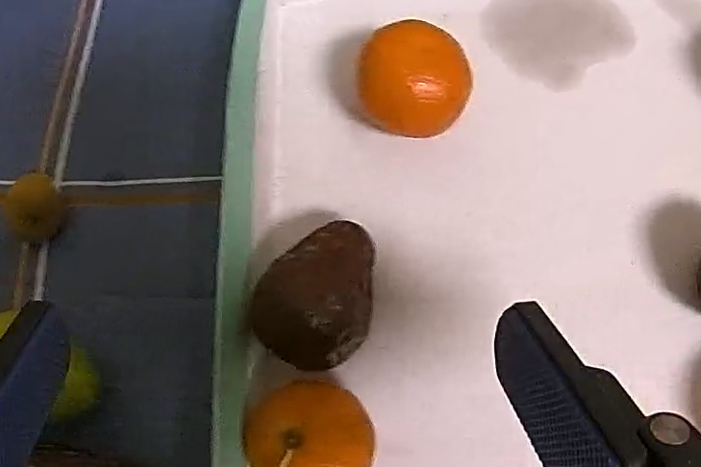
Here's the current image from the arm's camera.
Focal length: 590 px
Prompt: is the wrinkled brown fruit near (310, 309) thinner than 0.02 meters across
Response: No.

